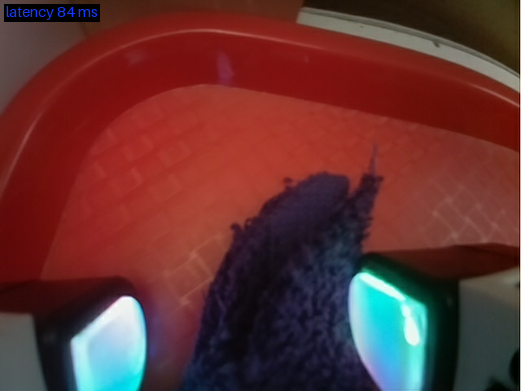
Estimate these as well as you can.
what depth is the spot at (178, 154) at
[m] 0.081m
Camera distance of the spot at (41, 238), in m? 0.068m
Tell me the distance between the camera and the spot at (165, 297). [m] 0.068m
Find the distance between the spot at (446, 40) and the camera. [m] 0.122m
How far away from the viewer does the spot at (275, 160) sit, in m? 0.083m
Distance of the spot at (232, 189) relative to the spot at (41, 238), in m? 0.053m
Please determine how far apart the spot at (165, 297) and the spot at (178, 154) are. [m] 0.040m
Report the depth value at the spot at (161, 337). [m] 0.065m
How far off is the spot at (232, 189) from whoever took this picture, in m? 0.079m
